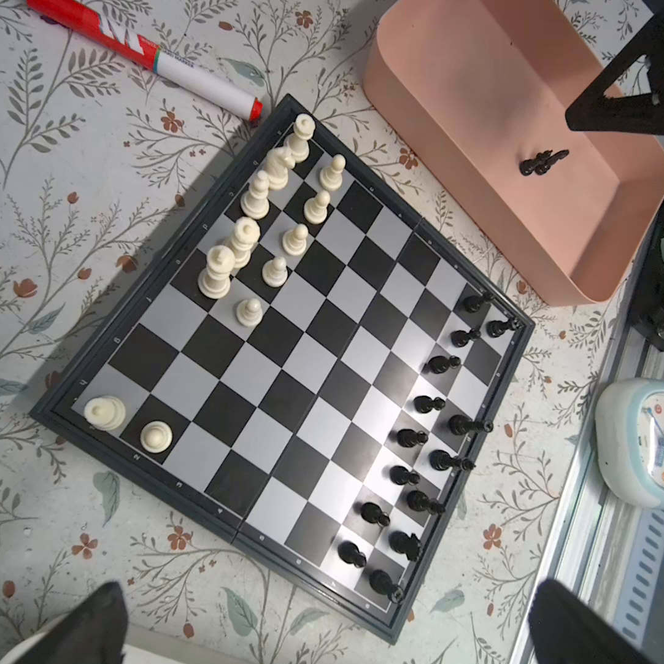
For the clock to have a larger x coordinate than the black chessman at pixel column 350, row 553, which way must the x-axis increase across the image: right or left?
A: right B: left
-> A: right
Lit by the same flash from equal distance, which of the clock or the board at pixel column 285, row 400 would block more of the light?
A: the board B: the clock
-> A: the board
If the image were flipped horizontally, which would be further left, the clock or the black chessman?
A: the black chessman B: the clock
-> B: the clock
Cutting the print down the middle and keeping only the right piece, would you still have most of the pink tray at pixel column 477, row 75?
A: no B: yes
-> B: yes
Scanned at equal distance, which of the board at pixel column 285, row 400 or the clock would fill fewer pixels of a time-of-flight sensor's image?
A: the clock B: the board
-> A: the clock
